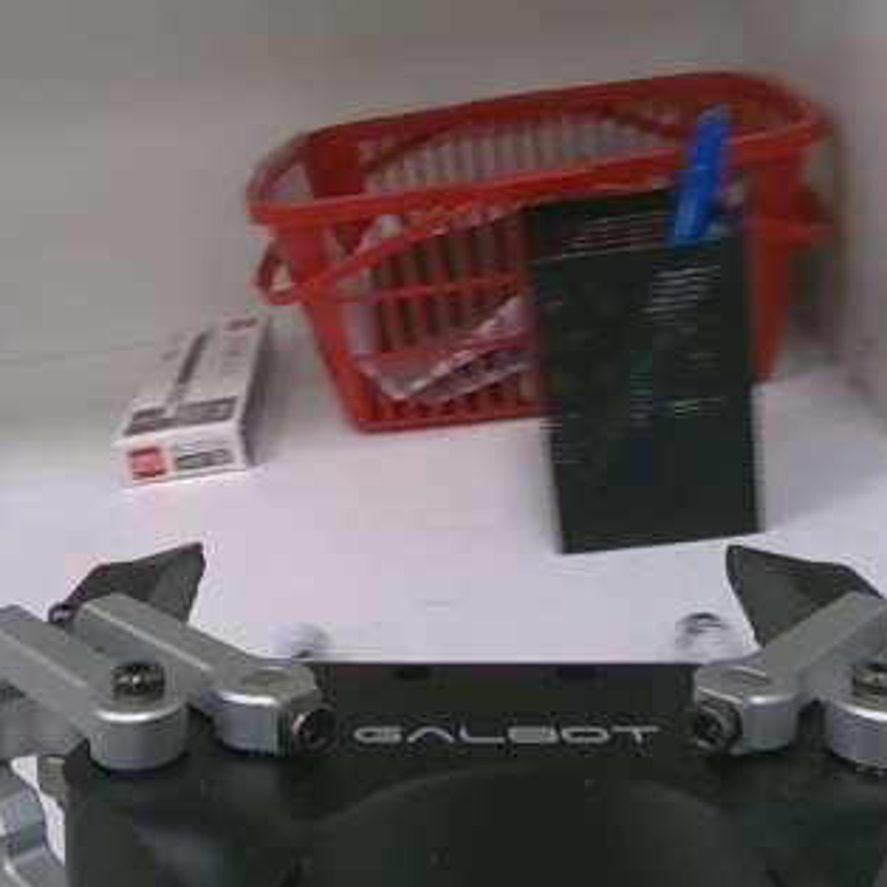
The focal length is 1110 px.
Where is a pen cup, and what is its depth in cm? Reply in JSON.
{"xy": [651, 368], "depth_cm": 36.5}
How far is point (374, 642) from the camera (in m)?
0.363
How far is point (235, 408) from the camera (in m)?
0.504
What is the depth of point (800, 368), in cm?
50.2
